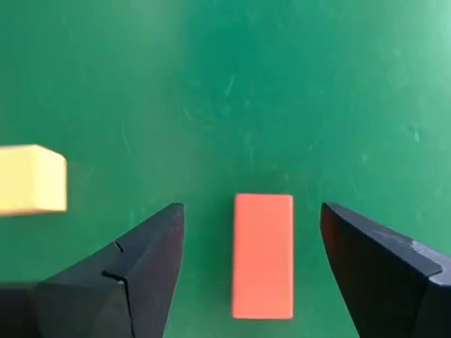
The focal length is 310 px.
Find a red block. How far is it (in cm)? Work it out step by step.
Position in the image: (263, 253)
Edge pixels: (262, 193), (262, 318)
Apparent size = 318 - 193 = 125 px
Physical size: about 5.9 cm
Distance = focal length * physical size / apparent size = 310 * 5.9 / 125 = 14.6 cm
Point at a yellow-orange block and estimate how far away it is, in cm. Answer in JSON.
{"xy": [14, 180], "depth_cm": 13.6}
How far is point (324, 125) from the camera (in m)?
0.182
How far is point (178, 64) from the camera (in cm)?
18.3
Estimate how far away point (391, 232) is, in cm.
7.9
